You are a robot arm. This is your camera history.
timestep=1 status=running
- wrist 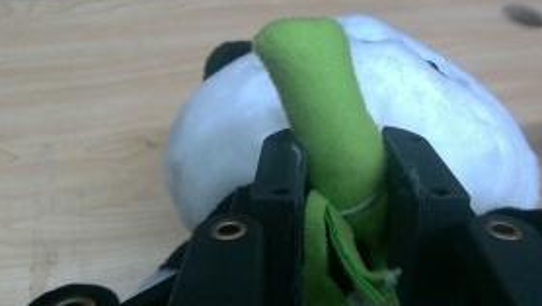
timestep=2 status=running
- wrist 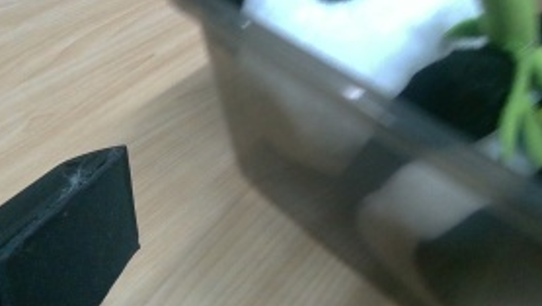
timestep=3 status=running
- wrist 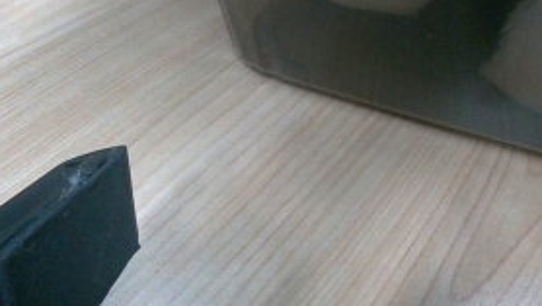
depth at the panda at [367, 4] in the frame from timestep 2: 164 mm
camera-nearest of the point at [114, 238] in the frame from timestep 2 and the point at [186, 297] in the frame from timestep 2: The point at [114, 238] in the frame from timestep 2
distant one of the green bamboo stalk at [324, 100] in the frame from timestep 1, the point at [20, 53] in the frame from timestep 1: The point at [20, 53] in the frame from timestep 1
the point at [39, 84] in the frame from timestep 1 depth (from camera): 311 mm
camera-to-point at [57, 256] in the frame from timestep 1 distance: 226 mm
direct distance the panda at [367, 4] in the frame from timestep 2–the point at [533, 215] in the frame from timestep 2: 102 mm
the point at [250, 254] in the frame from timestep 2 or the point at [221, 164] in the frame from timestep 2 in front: The point at [250, 254] in the frame from timestep 2
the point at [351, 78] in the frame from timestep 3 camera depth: 158 mm
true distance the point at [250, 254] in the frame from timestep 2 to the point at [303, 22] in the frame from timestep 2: 127 mm
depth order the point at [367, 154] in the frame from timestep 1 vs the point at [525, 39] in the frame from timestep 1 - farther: The point at [525, 39] in the frame from timestep 1
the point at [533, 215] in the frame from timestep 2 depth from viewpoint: 98 mm
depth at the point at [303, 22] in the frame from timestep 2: 170 mm
